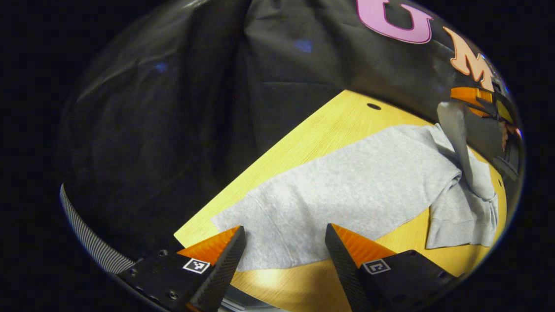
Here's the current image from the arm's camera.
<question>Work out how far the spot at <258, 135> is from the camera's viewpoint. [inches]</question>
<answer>30.6in</answer>
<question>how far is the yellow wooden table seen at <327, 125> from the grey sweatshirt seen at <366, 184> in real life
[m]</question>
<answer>0.188m</answer>
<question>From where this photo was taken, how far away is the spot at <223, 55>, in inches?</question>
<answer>15.8in</answer>
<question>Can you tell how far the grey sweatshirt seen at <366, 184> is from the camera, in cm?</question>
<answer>19.6cm</answer>
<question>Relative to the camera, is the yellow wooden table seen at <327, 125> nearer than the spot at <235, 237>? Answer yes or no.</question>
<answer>No</answer>
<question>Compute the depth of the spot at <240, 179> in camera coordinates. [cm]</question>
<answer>21.4cm</answer>
